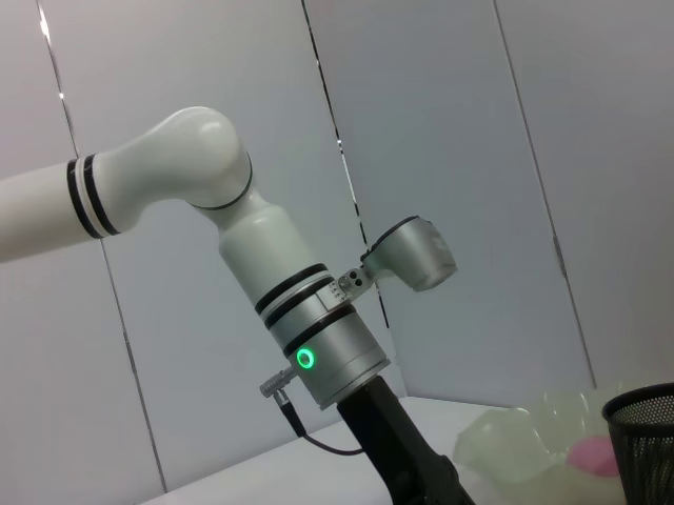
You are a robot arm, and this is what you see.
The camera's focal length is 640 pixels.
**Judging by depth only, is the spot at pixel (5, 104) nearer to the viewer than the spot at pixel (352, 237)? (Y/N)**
Y

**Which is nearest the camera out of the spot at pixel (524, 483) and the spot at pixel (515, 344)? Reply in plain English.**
Of the spot at pixel (524, 483) and the spot at pixel (515, 344), the shallower in depth is the spot at pixel (524, 483).

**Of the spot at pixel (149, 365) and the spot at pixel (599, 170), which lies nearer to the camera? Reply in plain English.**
Depth-wise, of the spot at pixel (149, 365) and the spot at pixel (599, 170), the nearer is the spot at pixel (599, 170).

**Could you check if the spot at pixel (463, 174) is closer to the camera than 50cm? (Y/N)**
N

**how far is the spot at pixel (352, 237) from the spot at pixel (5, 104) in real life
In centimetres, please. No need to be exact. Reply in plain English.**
Straight-line distance, the spot at pixel (5, 104) to the spot at pixel (352, 237): 53cm.

